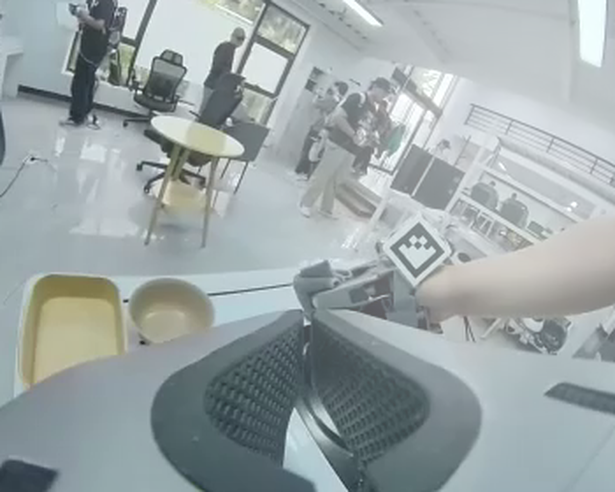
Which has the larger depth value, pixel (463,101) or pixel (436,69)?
pixel (463,101)
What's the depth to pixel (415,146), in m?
2.44 metres
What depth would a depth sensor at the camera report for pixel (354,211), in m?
4.21 metres
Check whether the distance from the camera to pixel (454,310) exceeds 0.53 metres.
no
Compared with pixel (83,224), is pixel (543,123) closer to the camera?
no
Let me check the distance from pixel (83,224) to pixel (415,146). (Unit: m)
2.89 metres
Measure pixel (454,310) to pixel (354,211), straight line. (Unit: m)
3.96 metres
